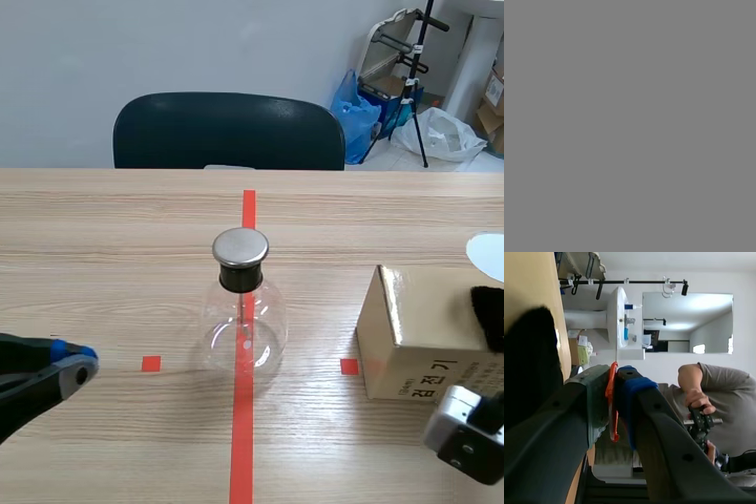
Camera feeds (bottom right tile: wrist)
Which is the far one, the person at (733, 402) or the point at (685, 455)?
the person at (733, 402)

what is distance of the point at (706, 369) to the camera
99.2cm

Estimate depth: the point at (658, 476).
7.1cm

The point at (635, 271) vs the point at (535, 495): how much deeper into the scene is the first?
237.1cm

